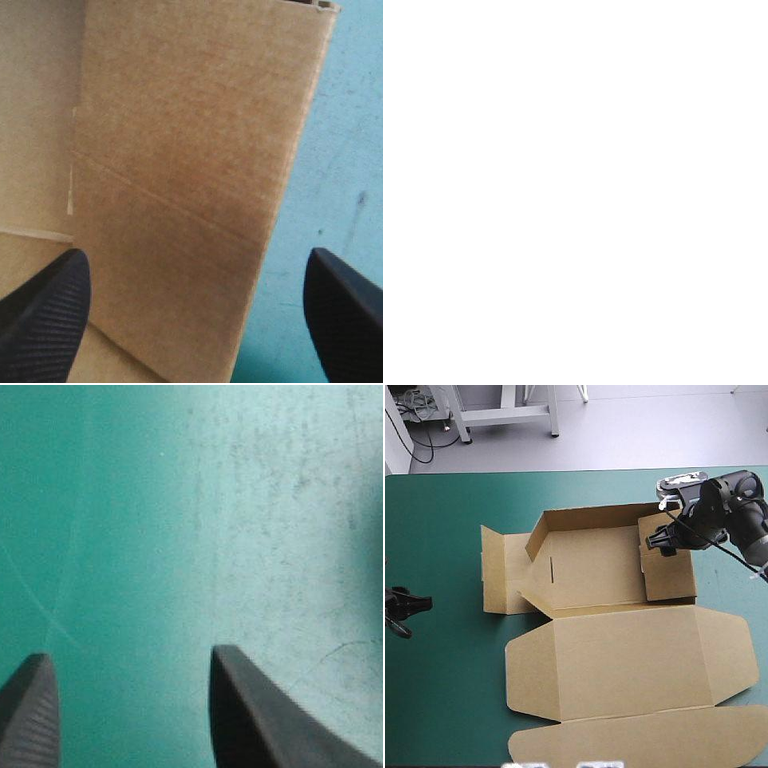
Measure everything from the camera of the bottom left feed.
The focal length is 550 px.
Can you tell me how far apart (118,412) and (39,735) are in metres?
0.27

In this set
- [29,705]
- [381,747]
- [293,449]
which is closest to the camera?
[29,705]

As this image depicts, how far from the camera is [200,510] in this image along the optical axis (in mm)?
312

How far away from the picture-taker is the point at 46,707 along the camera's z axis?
105 millimetres

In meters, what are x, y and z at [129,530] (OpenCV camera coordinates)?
(-0.035, -0.026, 0.308)

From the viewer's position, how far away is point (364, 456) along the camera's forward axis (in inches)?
12.79

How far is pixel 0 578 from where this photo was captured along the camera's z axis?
29.7 cm

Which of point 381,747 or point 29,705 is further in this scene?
point 381,747

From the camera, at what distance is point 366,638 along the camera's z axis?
0.29 meters

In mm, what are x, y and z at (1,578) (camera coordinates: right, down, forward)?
(-105, 1, 297)

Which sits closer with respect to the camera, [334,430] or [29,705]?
[29,705]

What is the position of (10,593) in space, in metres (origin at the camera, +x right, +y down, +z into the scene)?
(-0.098, 0.010, 0.294)

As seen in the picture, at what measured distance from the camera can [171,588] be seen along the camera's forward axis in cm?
29.7

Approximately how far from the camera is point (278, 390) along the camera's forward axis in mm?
339

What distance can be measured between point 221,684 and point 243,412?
25.8cm

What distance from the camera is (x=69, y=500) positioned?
0.31 meters

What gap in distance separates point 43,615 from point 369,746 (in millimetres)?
170

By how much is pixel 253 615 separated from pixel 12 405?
0.20 m

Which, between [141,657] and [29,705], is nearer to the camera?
[29,705]

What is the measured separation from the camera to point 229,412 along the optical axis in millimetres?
333

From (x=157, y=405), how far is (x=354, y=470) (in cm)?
12.0

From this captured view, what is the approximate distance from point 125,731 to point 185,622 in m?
0.06

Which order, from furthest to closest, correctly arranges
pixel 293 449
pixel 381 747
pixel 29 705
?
pixel 293 449 → pixel 381 747 → pixel 29 705
